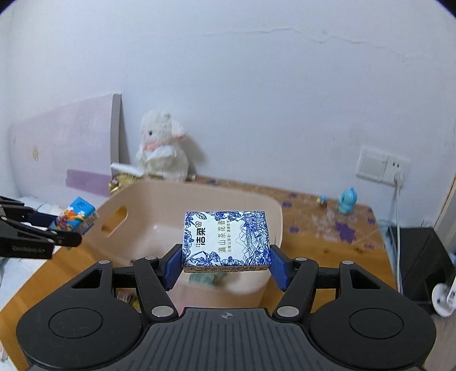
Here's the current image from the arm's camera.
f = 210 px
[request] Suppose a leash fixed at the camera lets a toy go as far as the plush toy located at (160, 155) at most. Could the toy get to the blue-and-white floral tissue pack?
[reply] yes
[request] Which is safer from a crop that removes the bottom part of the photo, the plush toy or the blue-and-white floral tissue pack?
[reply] the plush toy
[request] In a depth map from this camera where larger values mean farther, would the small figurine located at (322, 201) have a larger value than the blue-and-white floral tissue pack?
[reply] yes
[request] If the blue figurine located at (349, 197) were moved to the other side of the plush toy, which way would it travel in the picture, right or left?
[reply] left
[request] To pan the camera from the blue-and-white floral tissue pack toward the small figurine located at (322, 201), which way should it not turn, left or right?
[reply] left
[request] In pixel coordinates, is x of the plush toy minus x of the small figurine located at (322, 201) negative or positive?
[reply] negative
